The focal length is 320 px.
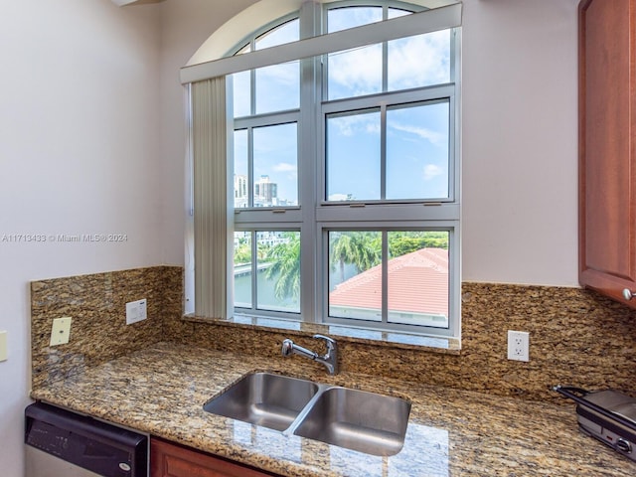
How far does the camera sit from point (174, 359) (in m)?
1.59

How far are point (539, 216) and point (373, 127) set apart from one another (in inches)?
33.4

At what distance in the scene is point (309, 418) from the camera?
1.24 m

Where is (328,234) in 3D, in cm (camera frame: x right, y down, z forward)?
(6, -2, 174)

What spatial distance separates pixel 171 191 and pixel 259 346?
100 cm

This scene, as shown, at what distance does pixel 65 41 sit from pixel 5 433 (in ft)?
5.21

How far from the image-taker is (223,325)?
170cm

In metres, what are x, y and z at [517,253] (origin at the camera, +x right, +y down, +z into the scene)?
(0.75, 0.06, 1.21)

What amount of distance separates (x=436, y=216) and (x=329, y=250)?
0.57m

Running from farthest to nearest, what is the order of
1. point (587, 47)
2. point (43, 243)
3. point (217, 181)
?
point (217, 181) > point (43, 243) > point (587, 47)

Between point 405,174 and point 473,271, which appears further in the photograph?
point 405,174

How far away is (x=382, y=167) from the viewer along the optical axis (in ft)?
5.29

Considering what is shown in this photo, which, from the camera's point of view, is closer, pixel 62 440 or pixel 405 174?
pixel 62 440

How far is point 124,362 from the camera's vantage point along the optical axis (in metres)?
1.54

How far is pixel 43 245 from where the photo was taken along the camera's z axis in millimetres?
1308

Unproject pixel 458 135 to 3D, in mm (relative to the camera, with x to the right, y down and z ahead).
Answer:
(624, -456, 1432)

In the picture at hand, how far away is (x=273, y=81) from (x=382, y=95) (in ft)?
2.12

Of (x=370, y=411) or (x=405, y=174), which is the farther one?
(x=405, y=174)

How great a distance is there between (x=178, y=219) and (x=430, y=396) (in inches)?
60.2

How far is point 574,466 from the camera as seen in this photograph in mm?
835

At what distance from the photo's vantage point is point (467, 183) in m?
1.28

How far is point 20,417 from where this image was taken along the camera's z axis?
1.25 metres

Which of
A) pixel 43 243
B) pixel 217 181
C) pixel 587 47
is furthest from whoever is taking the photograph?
pixel 217 181
